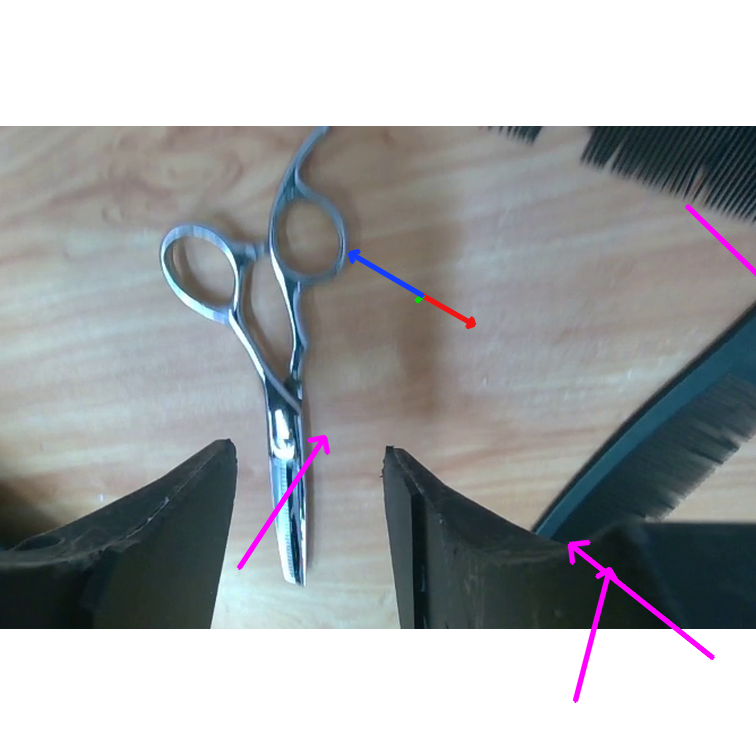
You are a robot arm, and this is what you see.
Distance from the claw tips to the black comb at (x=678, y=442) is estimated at 12.0cm.
